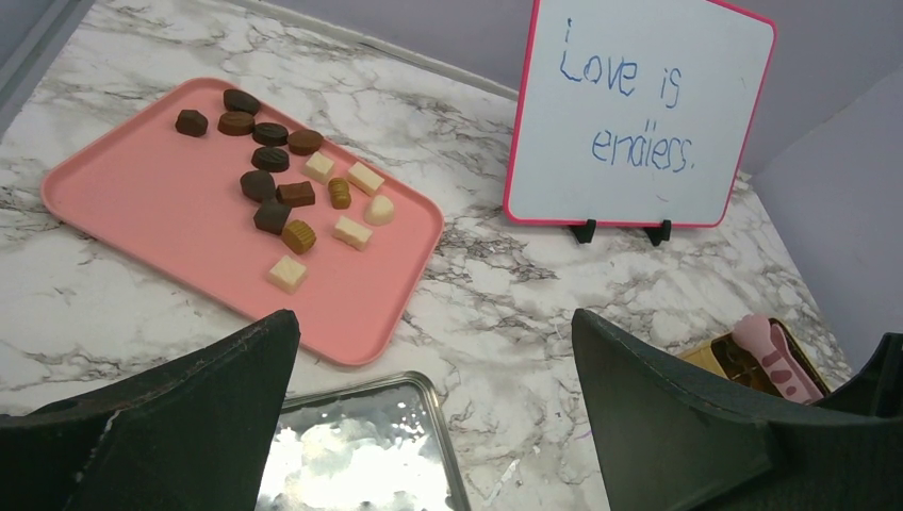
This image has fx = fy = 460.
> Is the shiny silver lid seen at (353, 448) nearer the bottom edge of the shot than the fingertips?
Yes.
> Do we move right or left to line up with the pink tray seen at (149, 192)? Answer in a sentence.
Relative to the end effector, the pink tray seen at (149, 192) falls on the left.
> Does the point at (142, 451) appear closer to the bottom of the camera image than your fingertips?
Yes.
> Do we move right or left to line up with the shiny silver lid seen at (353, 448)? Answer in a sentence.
Relative to the end effector, the shiny silver lid seen at (353, 448) falls on the left.
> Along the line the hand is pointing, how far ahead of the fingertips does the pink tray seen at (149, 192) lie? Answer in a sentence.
The approach depth from the fingertips to the pink tray seen at (149, 192) is about 226 mm.
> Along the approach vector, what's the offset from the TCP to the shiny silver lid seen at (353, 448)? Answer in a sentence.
The remaining forward travel before the fingers are even with the shiny silver lid seen at (353, 448) is 38 mm.
